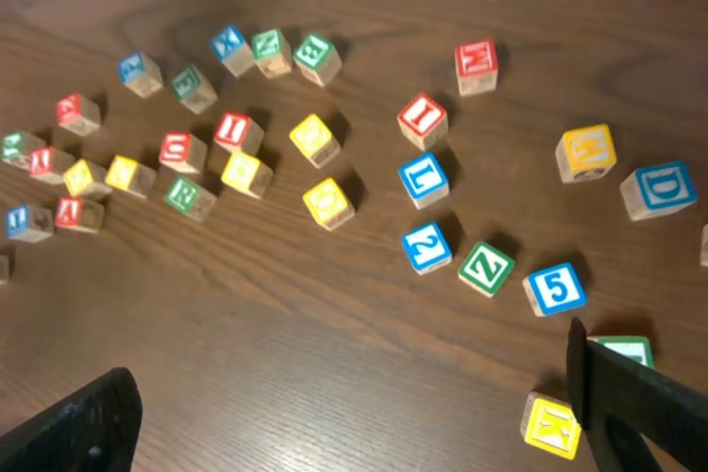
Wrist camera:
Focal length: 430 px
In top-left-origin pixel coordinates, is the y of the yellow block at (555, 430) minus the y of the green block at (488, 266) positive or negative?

Positive

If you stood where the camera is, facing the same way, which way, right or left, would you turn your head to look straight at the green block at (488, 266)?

Right

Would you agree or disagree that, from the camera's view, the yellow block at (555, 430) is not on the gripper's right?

Disagree

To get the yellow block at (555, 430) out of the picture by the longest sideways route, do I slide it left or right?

Left

